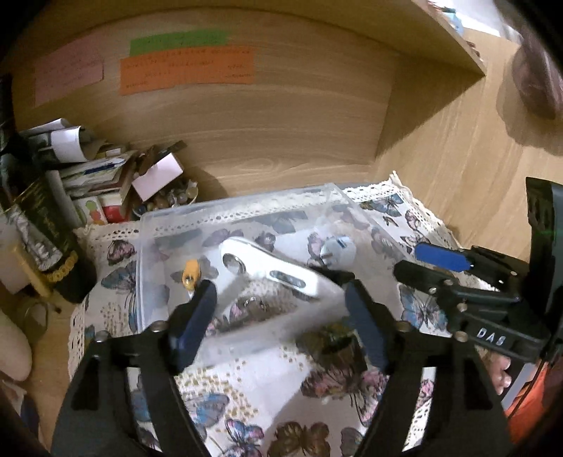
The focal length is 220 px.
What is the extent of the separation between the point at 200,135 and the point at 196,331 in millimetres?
311

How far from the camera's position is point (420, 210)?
368mm

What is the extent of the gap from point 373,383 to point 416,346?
153 millimetres

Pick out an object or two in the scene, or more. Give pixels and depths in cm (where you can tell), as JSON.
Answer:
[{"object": "white plug adapter", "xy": [338, 248], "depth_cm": 25.1}, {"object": "clear plastic bin", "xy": [243, 207]}]

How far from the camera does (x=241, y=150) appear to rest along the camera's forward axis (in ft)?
1.16

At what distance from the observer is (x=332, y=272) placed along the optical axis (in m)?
0.26

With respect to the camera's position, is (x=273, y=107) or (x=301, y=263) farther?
(x=273, y=107)

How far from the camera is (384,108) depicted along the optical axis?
39.4 centimetres

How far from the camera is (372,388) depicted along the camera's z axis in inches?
6.08

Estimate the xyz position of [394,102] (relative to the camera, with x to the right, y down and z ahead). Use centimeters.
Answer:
(24.9, -27.4, 37.2)

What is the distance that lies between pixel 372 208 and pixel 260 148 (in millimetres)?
244

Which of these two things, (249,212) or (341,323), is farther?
(249,212)

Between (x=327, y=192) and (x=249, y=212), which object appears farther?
(x=249, y=212)

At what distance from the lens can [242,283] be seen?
0.24 metres

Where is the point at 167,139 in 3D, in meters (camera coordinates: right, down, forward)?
(-0.179, -0.138, 0.287)

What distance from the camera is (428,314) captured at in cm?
22.1

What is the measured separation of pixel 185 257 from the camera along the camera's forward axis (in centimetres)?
25.8

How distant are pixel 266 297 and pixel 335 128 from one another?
34.4 centimetres
